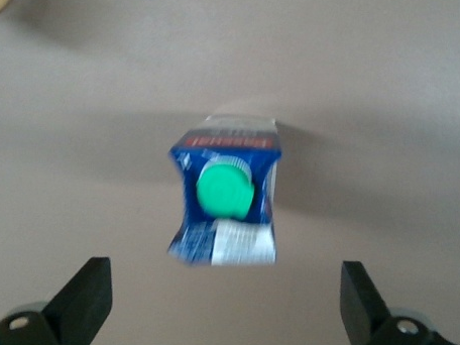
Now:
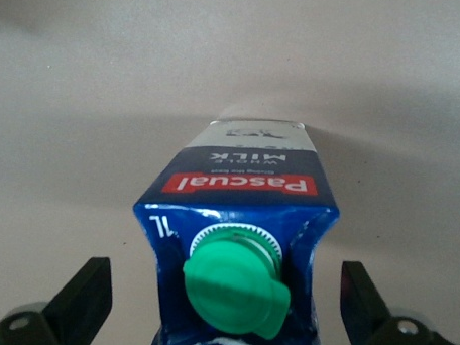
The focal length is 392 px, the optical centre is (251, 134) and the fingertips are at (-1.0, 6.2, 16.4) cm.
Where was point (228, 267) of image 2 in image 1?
[221, 180]
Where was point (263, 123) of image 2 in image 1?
[245, 118]
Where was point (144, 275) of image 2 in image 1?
[152, 238]
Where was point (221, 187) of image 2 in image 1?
[217, 143]
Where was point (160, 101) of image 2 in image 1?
[169, 102]
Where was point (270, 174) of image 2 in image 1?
[246, 138]
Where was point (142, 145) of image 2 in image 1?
[155, 135]
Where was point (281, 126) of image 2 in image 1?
[257, 120]
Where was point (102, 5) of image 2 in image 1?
[128, 31]
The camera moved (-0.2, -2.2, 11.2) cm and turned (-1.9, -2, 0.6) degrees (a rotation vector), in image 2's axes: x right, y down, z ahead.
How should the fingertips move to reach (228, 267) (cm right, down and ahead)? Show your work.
Same point in image 1: (221, 180)
Lens distortion: small
With the camera's turn undone = (221, 180) rotated by (1.9, 2, -0.6) degrees = (235, 167)
Shift in y = 167 - 267 = -100 px
Pixels from centre = 167 - 134 = 33 px
Depth = (focal length * move down - pixels from centre * move ahead) / shift = (392 * (-2.2) - 33 * 11.2) / (-100) = (-862.4 - 369.6) / (-100) = -1232 / (-100) = 12.3 cm
Right of the camera = (x - centre x) * depth / focal length = (228 - 251) * 12.3 / 392 = -0.7 cm
Down from the camera = (y - centre y) * depth / focal length = (267 - 134) * 12.3 / 392 = 4.2 cm
Offset = (right, down, depth) - fingertips = (-0.7, 4.2, 12.3) - (-1.0, 6.2, 16.4) = (0.3, -2.0, -4.1) cm
Would the fingertips close on that exact spot? no
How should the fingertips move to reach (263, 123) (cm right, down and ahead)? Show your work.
Same point in image 1: (245, 118)
Lens distortion: small
With the camera's turn undone = (245, 118) rotated by (1.9, 2, -0.6) degrees = (258, 105)
Shift in y = 105 - 123 = -18 px
Pixels from centre = 105 - 134 = -29 px
Depth = (focal length * move down - pixels from centre * move ahead) / shift = (392 * (-2.2) - (-29) * 11.2) / (-18) = (-862.4 - (-324.8)) / (-18) = -537.6 / (-18) = 29.9 cm
Right of the camera = (x - centre x) * depth / focal length = (263 - 251) * 29.9 / 392 = 0.9 cm
Down from the camera = (y - centre y) * depth / focal length = (123 - 134) * 29.9 / 392 = -0.8 cm
Offset = (right, down, depth) - fingertips = (0.9, -0.8, 29.9) - (-1.0, 6.2, 16.4) = (1.9, -7.0, 13.5) cm
Would the fingertips close on that exact spot? no
